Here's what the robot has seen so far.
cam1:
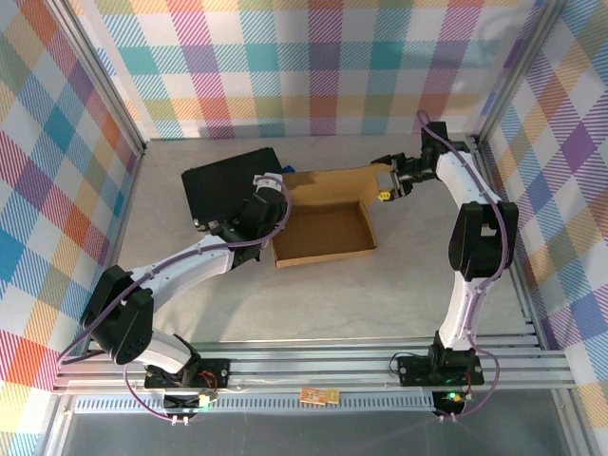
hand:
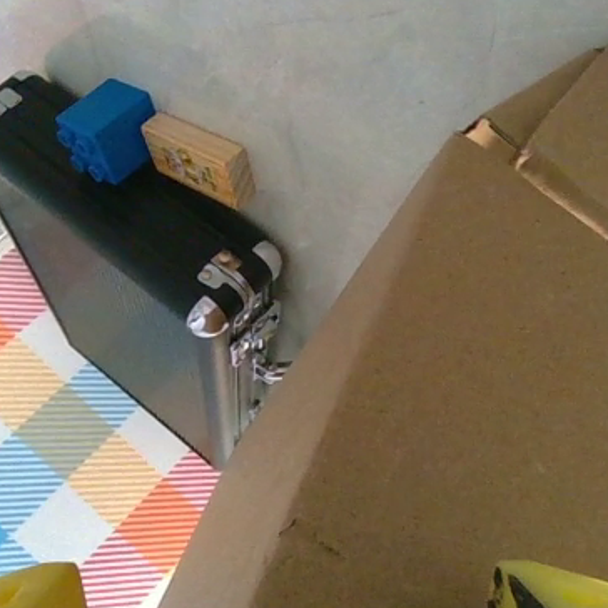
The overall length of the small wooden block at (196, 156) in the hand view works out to 6.3 cm.
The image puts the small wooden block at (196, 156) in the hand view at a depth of 31.3 cm.
